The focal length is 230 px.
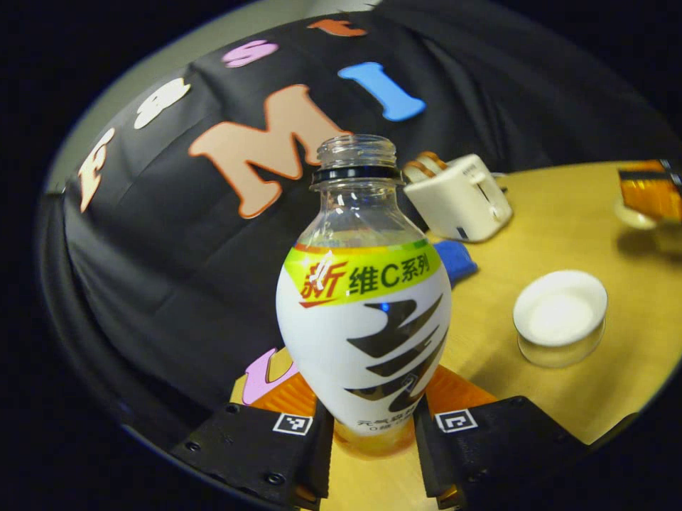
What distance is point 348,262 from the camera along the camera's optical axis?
0.067 m

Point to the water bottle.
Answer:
(364, 306)

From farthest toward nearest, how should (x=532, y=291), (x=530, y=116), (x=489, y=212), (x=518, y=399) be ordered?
(x=530, y=116) > (x=489, y=212) > (x=532, y=291) > (x=518, y=399)

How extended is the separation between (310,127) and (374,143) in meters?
0.600

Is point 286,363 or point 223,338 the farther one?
point 223,338

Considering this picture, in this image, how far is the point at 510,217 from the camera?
1.352 feet

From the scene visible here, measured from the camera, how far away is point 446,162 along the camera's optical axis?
2.066 ft

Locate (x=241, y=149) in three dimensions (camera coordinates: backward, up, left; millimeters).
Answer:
(-519, 324, 284)

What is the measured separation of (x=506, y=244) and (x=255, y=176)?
620 mm

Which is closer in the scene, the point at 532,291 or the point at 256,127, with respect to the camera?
the point at 532,291

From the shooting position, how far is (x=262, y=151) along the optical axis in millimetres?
536

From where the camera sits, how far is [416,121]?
0.589 meters

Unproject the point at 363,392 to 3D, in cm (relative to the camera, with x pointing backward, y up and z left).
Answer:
(-7.0, -5.7, -0.6)

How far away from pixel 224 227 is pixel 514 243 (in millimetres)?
704

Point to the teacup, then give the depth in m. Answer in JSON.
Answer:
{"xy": [560, 316], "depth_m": 0.117}

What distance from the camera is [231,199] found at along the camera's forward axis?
22.27 inches

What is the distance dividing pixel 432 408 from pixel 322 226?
0.100m

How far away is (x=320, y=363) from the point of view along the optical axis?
70mm

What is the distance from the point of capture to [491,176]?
0.369m
